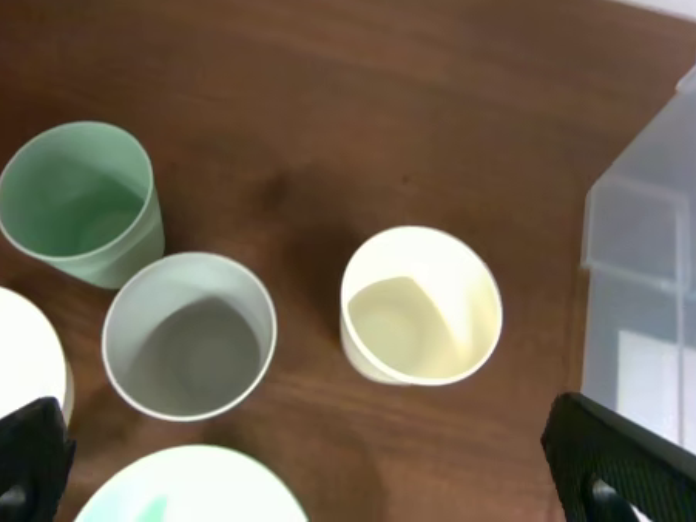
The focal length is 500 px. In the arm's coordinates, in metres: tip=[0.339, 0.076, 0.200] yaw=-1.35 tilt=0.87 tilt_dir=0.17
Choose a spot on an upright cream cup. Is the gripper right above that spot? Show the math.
Upright cream cup: pixel (420, 306)
Where the gripper would land: (289, 452)
Gap right in the image ≈ 0.080 m
Gap up in the image ≈ 0.084 m
Image right, in the arm's axes = (cos(yaw), sin(yaw)) = (cos(-1.35), sin(-1.35)) = (0.219, -0.976)
Image up, in the arm's axes = (-sin(yaw), cos(yaw)) = (0.976, 0.219)
Move = gap right × image right + gap up × image up = 0.080 × (0.219, -0.976) + 0.084 × (0.976, 0.219) = (0.100, -0.060) m
New position = tip + move = (0.339, 0.076) + (0.100, -0.060) = (0.439, 0.016) m
Length of the move = √(0.100² + (-0.060)²) = 0.117 m
Lined up (within 0.02 m)? 0.117 ≥ 0.02, so no
